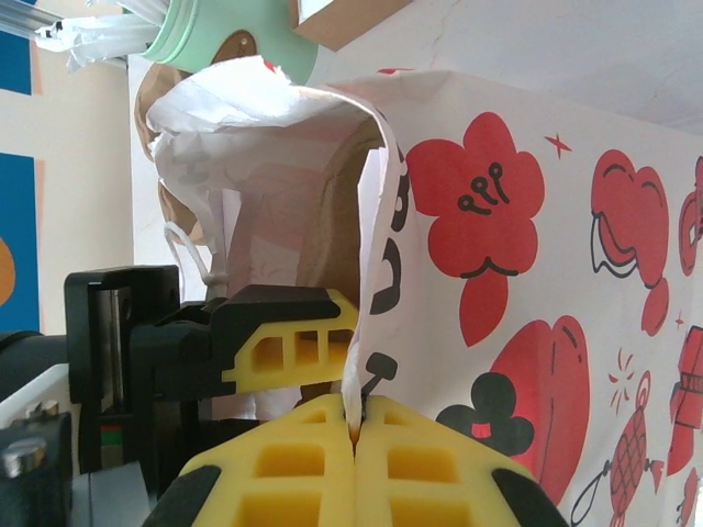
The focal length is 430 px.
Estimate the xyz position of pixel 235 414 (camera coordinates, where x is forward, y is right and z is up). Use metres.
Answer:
(0.178, -0.047, -0.062)

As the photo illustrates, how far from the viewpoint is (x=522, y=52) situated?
12.22 inches

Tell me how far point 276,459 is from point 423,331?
57 millimetres

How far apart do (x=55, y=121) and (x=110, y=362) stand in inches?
32.99

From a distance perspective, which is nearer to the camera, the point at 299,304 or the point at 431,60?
the point at 299,304

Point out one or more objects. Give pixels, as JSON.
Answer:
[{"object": "bag", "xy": [527, 275]}]

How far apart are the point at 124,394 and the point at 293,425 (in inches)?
2.59

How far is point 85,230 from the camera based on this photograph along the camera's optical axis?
0.785 meters

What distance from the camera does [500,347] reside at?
13.5cm

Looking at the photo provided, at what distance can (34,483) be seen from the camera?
2.68 inches

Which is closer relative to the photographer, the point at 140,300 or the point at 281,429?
the point at 281,429

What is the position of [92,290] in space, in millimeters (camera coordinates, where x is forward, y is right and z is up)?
(114, -68, -7)

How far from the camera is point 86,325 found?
11.2 cm

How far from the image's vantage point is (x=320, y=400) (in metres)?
0.087

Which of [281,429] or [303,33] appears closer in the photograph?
[281,429]

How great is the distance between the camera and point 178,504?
0.055m

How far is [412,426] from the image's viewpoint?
7.6cm

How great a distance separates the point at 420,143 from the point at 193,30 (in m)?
0.332
